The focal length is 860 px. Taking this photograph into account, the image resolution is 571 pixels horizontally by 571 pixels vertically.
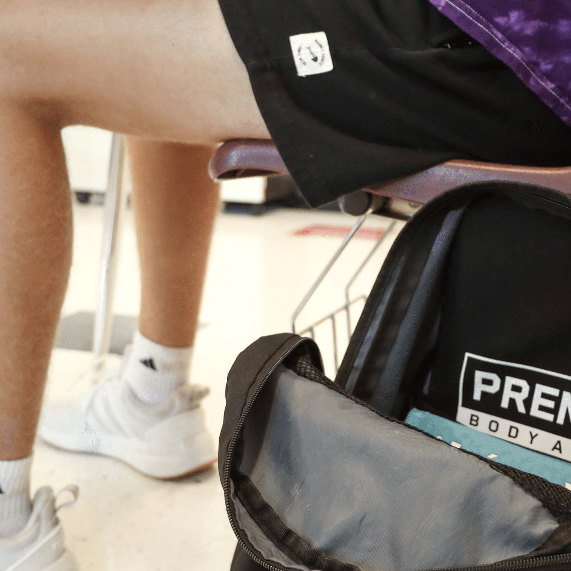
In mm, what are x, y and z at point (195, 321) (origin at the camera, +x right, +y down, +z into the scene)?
(-118, 48, 1150)

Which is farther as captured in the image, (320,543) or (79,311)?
(79,311)

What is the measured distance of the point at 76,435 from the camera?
1.18 m

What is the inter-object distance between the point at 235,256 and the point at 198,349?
33.4 inches

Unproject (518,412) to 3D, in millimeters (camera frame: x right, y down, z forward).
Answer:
(160, 87, 580)

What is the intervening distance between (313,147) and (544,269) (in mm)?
207

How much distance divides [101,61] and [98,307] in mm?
566

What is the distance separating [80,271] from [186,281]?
1.24 m

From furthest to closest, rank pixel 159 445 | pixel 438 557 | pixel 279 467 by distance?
pixel 159 445 > pixel 279 467 > pixel 438 557

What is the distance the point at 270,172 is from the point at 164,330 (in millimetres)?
453

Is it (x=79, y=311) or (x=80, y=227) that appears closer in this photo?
(x=79, y=311)

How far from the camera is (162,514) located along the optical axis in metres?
1.02

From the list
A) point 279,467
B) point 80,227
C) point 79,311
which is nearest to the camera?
point 279,467

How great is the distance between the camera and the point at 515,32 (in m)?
0.66

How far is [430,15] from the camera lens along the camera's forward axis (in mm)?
691

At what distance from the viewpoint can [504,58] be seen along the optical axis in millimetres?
665

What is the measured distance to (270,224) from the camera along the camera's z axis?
9.81ft

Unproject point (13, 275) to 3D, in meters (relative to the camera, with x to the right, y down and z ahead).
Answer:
(-0.23, -0.01, 0.76)

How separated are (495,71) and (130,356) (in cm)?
67

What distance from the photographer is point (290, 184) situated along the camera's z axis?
11.2ft

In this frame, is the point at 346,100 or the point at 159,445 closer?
the point at 346,100

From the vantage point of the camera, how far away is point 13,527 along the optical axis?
0.82 meters

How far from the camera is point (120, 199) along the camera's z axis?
49.1 inches
